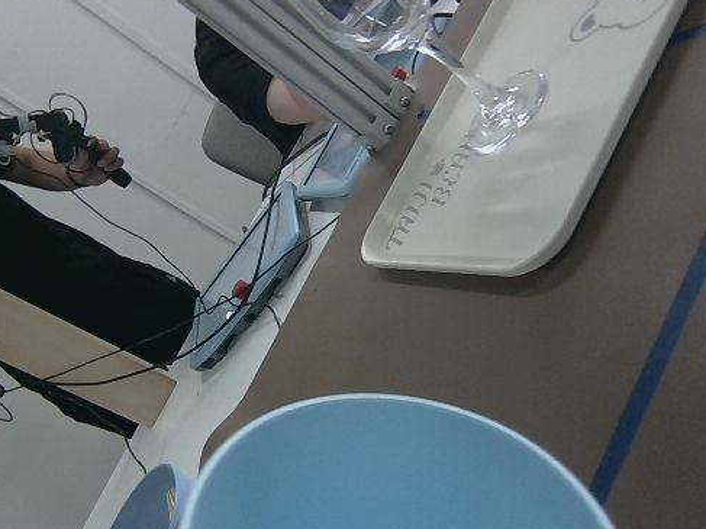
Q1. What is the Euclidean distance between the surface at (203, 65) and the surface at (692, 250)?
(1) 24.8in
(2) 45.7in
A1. 2

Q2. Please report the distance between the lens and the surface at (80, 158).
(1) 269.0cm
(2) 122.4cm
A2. 2

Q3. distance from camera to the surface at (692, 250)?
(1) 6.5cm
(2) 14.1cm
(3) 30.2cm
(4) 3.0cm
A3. 3

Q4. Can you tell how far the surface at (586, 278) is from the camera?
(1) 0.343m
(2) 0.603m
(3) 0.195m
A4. 1

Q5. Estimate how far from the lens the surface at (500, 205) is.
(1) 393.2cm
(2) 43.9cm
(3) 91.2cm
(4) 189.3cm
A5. 2

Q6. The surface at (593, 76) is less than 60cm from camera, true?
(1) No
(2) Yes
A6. 2

